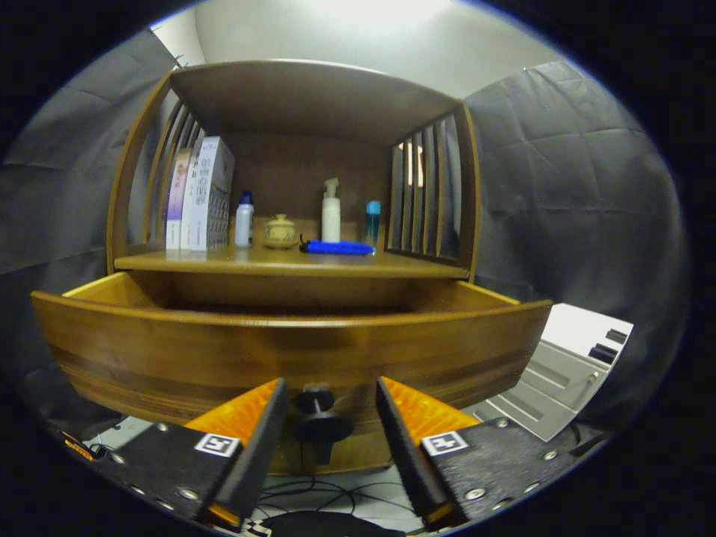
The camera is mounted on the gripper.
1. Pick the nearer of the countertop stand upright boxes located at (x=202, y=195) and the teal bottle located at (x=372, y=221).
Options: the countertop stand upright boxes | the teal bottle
the countertop stand upright boxes
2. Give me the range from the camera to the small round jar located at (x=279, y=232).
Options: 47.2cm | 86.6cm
47.2cm
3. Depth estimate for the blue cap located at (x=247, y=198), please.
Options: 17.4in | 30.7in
17.4in
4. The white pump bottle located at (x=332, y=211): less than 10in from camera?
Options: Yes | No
No
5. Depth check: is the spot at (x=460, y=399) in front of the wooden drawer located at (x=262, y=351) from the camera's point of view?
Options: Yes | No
No
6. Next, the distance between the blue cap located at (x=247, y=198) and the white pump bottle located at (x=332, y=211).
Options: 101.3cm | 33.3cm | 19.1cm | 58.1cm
19.1cm
